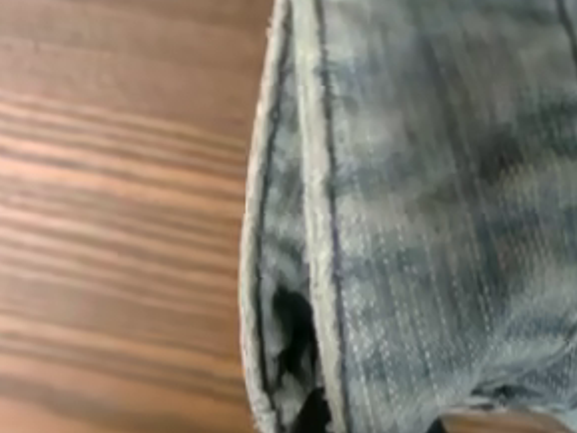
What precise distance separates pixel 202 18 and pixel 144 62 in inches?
0.89

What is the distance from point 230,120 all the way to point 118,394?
125mm

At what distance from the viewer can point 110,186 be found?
0.22m

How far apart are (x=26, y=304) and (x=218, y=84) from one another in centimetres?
10.9

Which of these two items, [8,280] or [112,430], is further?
[112,430]

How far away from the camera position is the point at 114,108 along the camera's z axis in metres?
0.21

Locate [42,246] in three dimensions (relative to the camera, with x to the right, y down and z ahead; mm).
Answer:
(-82, 10, 233)

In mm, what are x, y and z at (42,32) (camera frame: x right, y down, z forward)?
(-70, -54, 197)

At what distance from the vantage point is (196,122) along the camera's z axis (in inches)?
8.29

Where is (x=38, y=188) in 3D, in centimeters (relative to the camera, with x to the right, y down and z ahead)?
(-8.0, -0.9, 22.2)

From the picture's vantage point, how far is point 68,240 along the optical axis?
232 millimetres

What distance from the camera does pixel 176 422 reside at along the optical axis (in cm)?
27.7

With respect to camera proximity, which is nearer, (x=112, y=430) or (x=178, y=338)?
(x=178, y=338)

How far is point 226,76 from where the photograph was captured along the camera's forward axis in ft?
0.67

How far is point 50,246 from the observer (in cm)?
23.3

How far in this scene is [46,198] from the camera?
22.4cm

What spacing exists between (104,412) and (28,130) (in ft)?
0.40

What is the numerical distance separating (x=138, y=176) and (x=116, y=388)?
3.71 inches

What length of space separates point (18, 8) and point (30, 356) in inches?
5.10

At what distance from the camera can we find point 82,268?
23.8 cm
